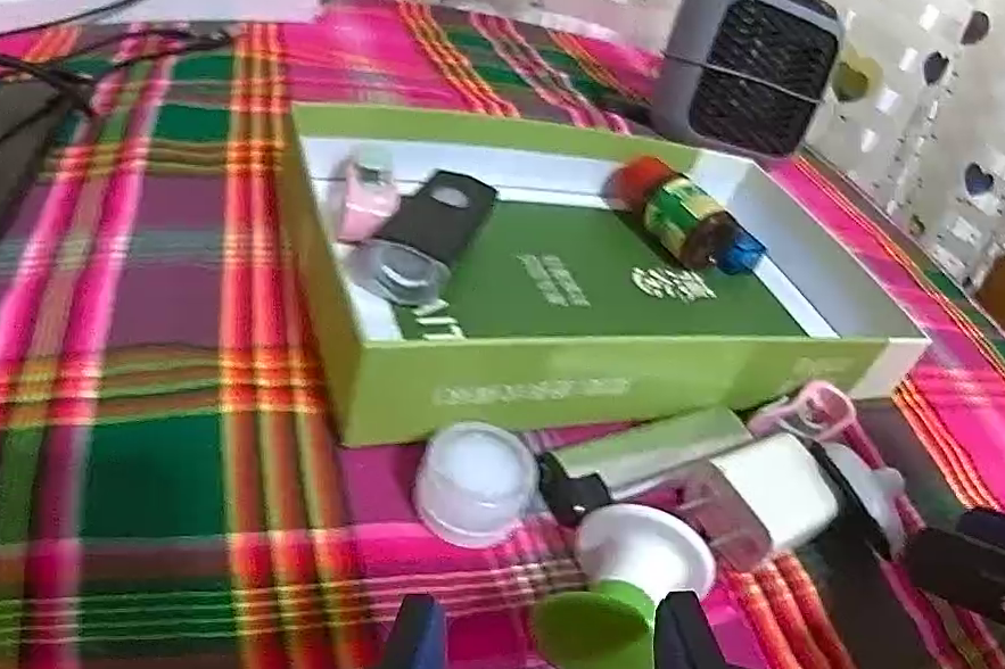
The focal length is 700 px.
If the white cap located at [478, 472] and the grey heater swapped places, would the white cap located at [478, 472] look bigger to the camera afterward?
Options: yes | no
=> no
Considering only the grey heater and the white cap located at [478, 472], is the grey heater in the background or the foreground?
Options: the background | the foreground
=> the background
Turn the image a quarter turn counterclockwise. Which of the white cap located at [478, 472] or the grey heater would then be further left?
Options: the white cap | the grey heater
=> the grey heater
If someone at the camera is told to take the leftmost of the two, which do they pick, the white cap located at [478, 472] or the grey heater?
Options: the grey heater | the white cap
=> the white cap
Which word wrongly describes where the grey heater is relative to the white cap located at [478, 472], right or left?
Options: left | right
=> left
